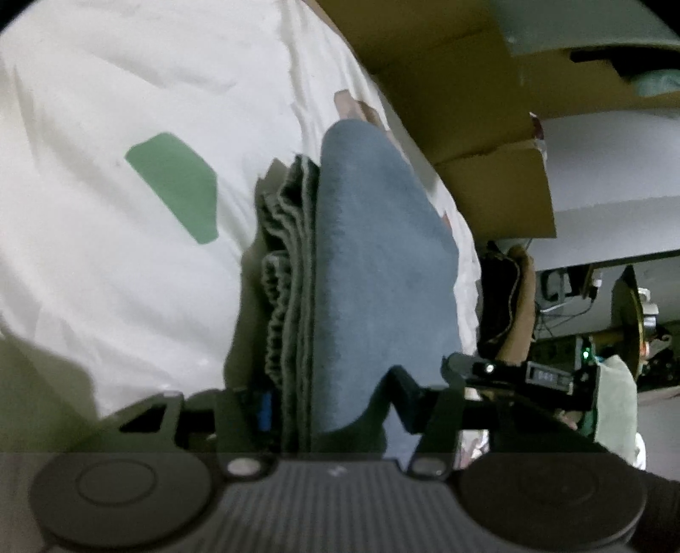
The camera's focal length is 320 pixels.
What's the depth of the point at (231,253) in this frame (cm)? Digits only.
Answer: 15
How far is the point at (489,340) to the point at (294,369) (cm)? Digits only.
Answer: 54
How far is it from the point at (231,253) over to the point at (90,392) (cm)? Digits only.
Answer: 9
Depth to the point at (90,392), please. Report lengths in cm. Digits only.
Answer: 8
